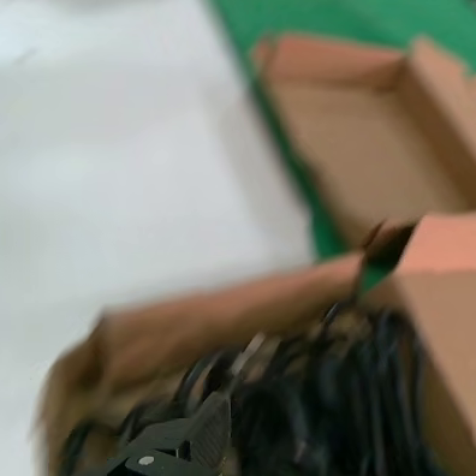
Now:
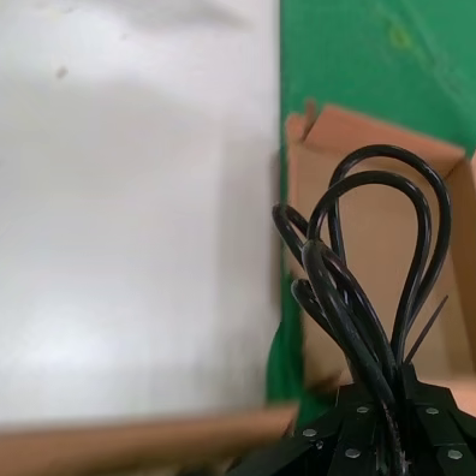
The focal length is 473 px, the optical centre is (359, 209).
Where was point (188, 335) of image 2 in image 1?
[238, 241]
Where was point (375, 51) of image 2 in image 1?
out of view
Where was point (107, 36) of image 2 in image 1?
[51, 19]
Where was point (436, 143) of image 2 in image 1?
[380, 49]
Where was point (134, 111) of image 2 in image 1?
[106, 76]
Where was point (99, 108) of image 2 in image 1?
[74, 79]
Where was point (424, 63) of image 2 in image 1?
[338, 0]
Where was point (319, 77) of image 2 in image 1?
[255, 24]
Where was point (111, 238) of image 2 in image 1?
[136, 180]
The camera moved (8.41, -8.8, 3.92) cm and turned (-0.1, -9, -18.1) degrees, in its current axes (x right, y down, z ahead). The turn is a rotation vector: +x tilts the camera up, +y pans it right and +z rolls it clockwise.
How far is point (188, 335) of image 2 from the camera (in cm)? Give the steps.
In image 1: (238, 241)
Lens distortion: small
Corrected for the turn = (238, 241) rotated by (0.1, 9, 18.1) degrees = (310, 213)
Shift in x = 310 − 188 = 122 px
Pixels from centre = 310 − 359 = -49 px
Depth = (focal length × move right − pixels from centre × move ahead) / shift = (473 × 8.41 − (-49) × 3.92) / 122 = (3977.93 − (-192.08)) / 122 = 4170.01 / 122 = 34.2 cm
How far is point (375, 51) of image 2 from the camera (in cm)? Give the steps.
In image 1: out of view, so can't triangulate
Depth by eye ≈ 60.8 cm
